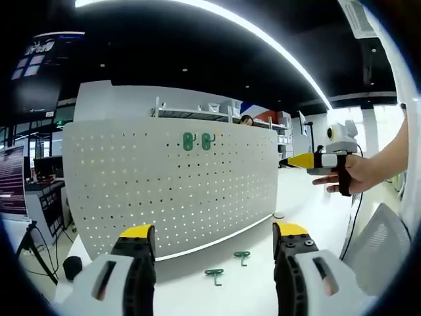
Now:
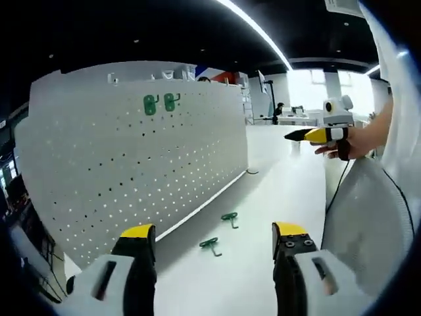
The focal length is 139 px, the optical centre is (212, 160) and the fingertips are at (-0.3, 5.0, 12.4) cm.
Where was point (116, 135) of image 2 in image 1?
[154, 161]
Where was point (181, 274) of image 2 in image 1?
[178, 291]
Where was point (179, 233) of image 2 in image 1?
[191, 258]
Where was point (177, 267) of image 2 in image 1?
[177, 284]
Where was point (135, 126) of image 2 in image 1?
[173, 157]
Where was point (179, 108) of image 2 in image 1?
[214, 148]
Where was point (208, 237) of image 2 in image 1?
[215, 267]
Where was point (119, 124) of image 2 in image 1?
[158, 153]
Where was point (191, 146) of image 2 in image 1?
[221, 183]
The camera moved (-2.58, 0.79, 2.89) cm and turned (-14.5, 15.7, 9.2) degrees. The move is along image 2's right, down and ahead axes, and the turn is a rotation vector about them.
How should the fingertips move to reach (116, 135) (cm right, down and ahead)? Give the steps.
Same point in image 1: (154, 161)
Lens distortion: too large to triangulate
Estimated depth ≈ 21.2 cm
Right of the camera ≈ -17.8 cm
Down from the camera ≈ -4.6 cm
Offset = (right, down, depth) − fingertips = (-17.8, -4.6, 21.2) − (-0.3, 5.0, 12.4) = (-17.5, -9.6, 8.8) cm
Would closing now pinch that exact spot? no
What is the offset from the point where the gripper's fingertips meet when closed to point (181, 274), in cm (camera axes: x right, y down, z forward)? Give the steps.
Same point in image 1: (178, 291)
Lens distortion: too large to triangulate
Estimated depth ≈ 20.4 cm
Right of the camera ≈ -6.3 cm
Down from the camera ≈ 22.8 cm
Offset = (right, down, depth) − fingertips = (-6.3, 22.8, 20.4) − (-0.3, 5.0, 12.4) = (-6.0, 17.8, 8.0) cm
Would closing now pinch that exact spot? no
